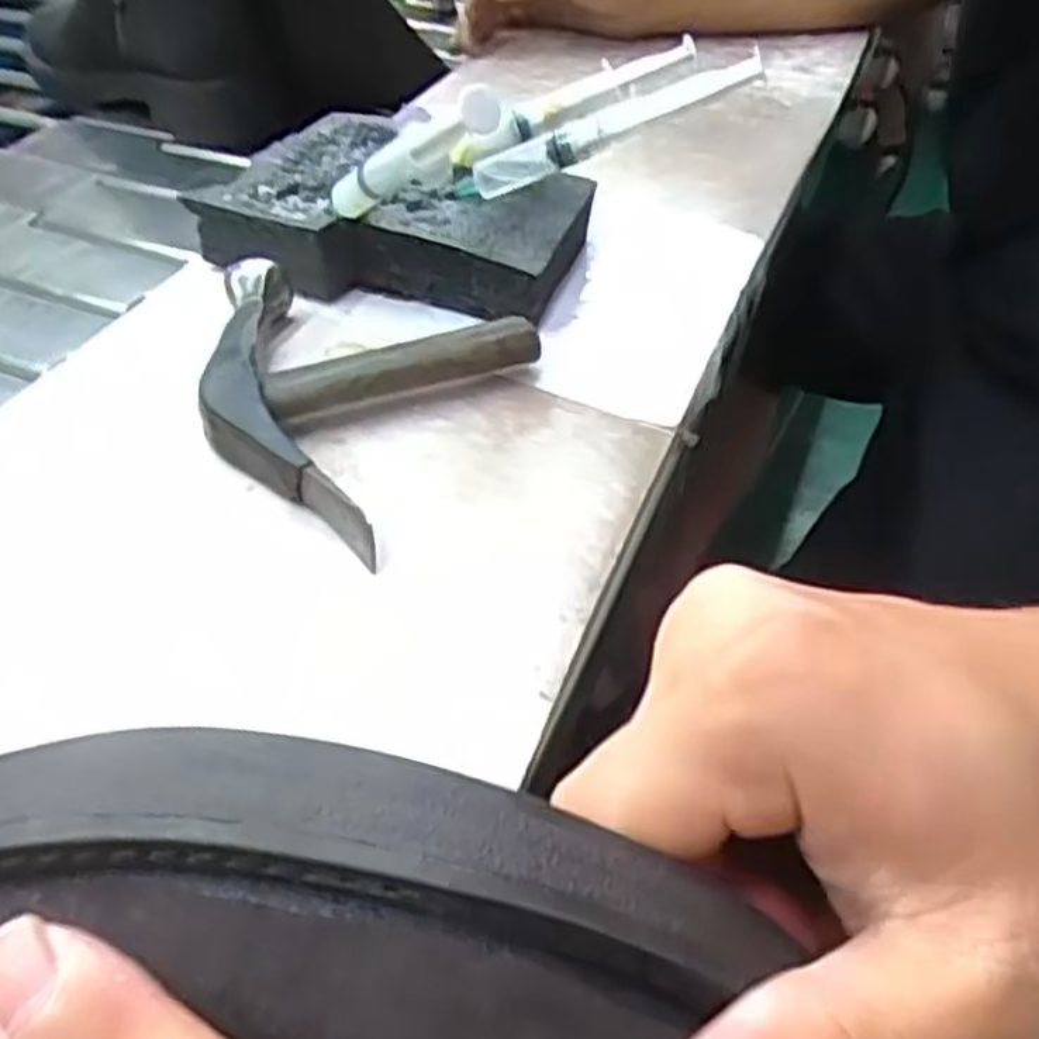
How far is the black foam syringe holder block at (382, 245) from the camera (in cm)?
46.5
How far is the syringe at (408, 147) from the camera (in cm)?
37.7
